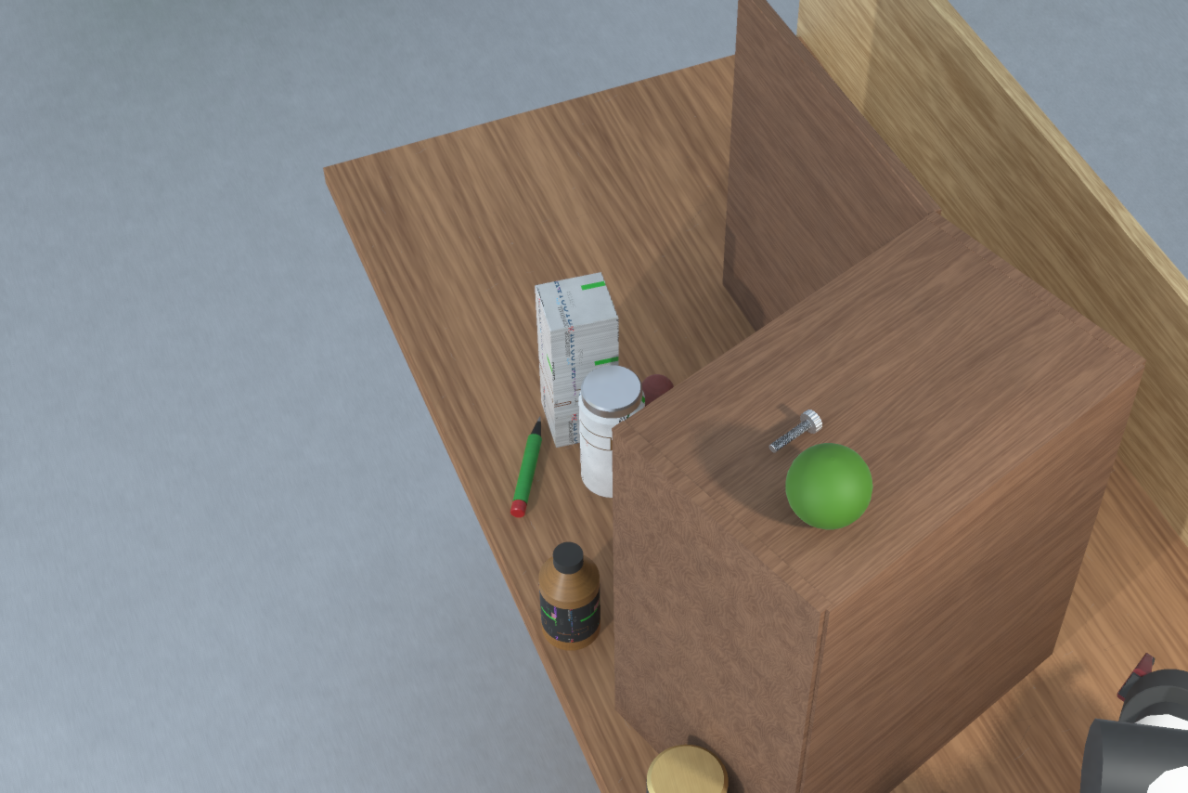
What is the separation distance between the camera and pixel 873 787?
1.73 m

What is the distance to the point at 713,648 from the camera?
1.57 m

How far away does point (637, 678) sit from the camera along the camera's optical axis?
1743 millimetres

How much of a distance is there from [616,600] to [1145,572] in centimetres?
61.4

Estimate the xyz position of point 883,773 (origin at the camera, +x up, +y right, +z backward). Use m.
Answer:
(-0.353, 0.271, -1.720)

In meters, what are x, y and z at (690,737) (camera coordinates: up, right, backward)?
(-0.318, 0.090, -1.714)

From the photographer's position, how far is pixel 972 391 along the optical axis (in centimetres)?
151.9

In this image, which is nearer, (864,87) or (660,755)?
(660,755)

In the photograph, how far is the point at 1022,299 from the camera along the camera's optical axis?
1.59m

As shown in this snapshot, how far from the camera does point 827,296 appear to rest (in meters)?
1.59

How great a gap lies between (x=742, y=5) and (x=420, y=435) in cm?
131.6

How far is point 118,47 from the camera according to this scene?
3.70m

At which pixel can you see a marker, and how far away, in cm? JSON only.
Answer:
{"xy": [527, 472], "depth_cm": 201.2}

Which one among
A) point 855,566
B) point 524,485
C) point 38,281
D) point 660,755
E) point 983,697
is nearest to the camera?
point 855,566

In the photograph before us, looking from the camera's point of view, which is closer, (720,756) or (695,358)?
(720,756)

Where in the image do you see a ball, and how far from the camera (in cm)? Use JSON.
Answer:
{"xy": [829, 486], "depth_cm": 138.2}

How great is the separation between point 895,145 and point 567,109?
43.2 cm

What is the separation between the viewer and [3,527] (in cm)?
292.3

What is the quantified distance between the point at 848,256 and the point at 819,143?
0.386 ft
